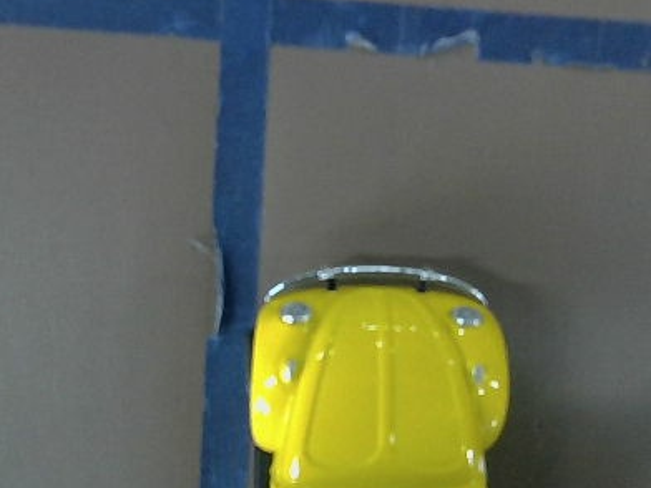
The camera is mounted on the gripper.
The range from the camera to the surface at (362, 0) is 16 centimetres.
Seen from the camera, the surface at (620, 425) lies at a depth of 16 centimetres.
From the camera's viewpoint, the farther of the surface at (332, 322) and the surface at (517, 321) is the surface at (517, 321).
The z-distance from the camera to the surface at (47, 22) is 16 centimetres.
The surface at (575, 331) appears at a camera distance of 16 centimetres.
